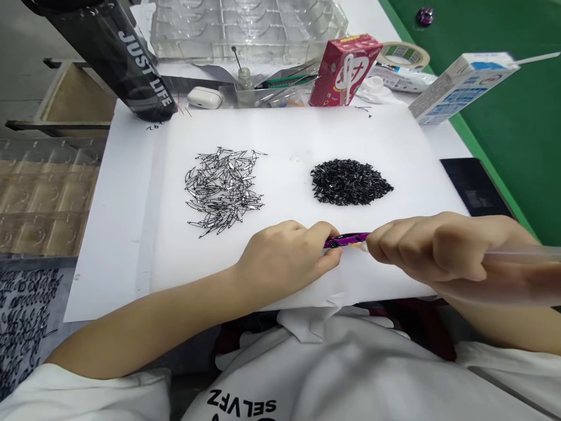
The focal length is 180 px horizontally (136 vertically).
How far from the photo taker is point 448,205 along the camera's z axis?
0.273m

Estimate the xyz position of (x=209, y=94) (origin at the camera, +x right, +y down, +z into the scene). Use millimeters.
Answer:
(-123, -265, 310)

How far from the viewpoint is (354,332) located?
0.897 feet

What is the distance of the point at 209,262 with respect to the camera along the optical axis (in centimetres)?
21.1

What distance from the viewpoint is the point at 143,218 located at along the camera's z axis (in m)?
0.245

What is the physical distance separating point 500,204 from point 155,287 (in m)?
0.482

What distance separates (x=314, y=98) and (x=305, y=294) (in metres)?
0.405

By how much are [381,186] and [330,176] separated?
0.240 feet

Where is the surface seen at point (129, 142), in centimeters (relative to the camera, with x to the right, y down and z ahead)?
(-24.3, -14.4, 27.9)

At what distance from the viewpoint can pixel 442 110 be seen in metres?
0.320

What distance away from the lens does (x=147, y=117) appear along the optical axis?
0.298 meters

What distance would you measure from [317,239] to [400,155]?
0.815ft

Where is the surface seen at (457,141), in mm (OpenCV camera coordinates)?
(307, -160, 349)

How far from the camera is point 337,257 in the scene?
19.0 centimetres

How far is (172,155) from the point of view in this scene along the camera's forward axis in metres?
0.261

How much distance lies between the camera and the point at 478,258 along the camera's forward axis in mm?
92
